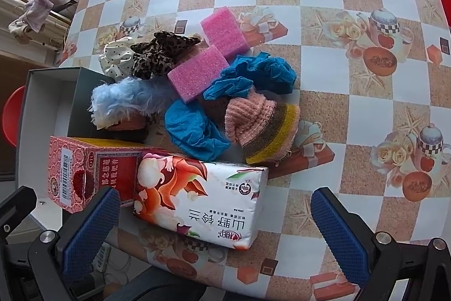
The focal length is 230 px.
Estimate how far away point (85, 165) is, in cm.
19.6
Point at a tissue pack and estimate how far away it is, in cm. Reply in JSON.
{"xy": [204, 199], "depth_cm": 23.7}
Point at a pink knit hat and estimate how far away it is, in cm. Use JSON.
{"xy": [256, 124], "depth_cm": 24.7}
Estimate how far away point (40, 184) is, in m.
0.397
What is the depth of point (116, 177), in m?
0.240
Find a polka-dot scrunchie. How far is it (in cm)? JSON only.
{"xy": [116, 59], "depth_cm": 32.4}
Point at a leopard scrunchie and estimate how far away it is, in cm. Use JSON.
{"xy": [161, 53], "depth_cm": 28.0}
